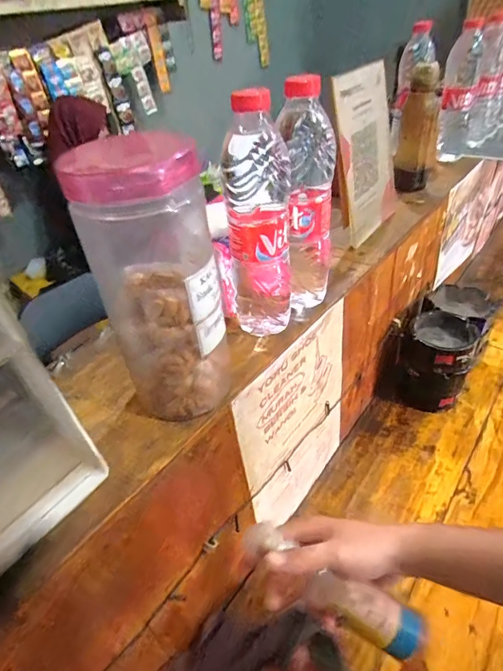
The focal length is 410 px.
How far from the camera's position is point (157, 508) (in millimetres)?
347

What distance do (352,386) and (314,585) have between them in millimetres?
307

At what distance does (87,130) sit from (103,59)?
43.7 centimetres

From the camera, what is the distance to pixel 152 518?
13.59 inches

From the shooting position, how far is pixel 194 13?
2332mm

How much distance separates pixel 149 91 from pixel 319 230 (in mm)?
2301

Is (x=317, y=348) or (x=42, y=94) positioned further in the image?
(x=42, y=94)

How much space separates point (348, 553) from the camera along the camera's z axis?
1.245ft

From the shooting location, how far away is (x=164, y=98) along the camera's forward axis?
2.361 meters

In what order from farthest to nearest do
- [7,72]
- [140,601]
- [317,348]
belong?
[7,72]
[317,348]
[140,601]

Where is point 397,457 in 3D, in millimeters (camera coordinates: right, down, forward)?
(232, 194, 655)

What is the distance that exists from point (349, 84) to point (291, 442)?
449 millimetres

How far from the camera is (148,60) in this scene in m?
2.131

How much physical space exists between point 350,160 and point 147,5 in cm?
201.6

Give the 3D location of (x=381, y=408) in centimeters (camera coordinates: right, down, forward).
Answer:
(22.8, 12.9, 72.6)

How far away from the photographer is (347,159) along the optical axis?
0.530m

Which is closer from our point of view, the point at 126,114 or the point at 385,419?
the point at 385,419

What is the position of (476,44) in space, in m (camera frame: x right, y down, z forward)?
(0.376, -0.487, 0.689)

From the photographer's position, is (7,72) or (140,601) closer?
(140,601)

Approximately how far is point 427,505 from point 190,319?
484 millimetres

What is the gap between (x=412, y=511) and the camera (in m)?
0.582

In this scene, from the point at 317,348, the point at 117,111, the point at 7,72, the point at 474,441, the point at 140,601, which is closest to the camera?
the point at 140,601

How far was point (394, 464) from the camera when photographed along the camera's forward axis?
64.6cm
